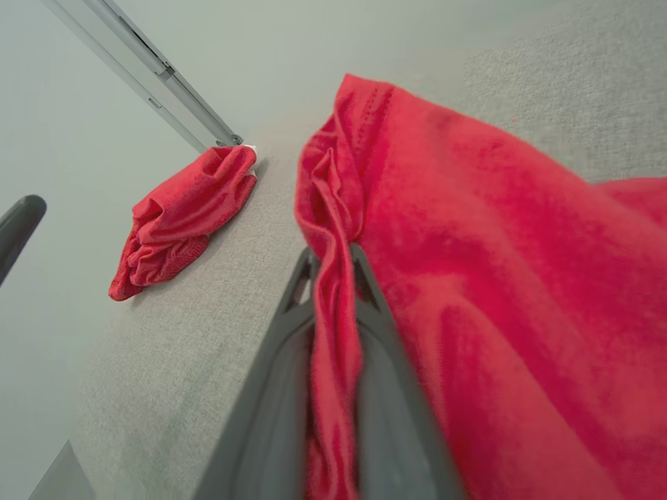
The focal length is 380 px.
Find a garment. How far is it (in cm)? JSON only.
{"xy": [197, 200], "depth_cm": 35.9}
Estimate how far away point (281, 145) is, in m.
0.45
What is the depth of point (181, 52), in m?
1.01
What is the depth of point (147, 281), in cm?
38.4
